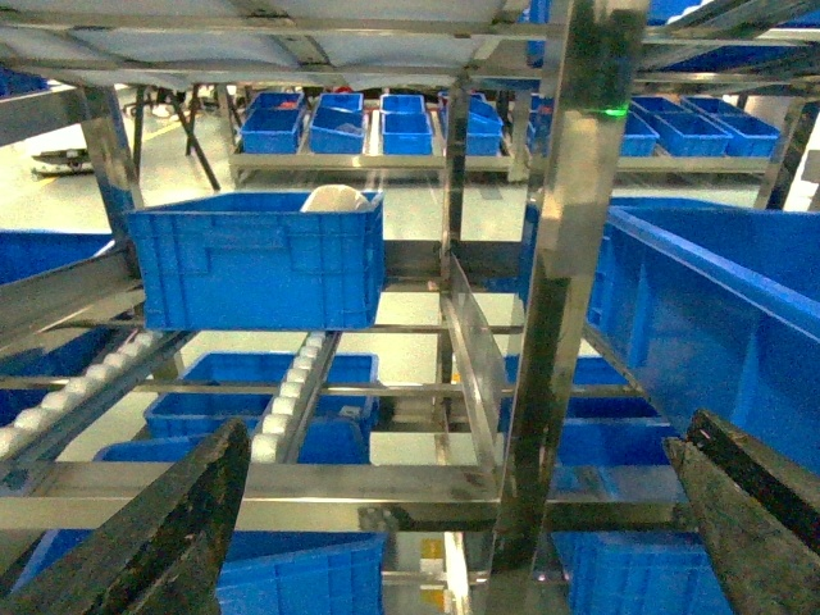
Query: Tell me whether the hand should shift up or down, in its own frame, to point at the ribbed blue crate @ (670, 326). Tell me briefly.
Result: It's down.
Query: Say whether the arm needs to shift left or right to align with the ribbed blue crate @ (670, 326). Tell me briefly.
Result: I'm going with right.
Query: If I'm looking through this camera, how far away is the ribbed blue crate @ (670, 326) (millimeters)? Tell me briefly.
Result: I'd estimate 488 millimeters.
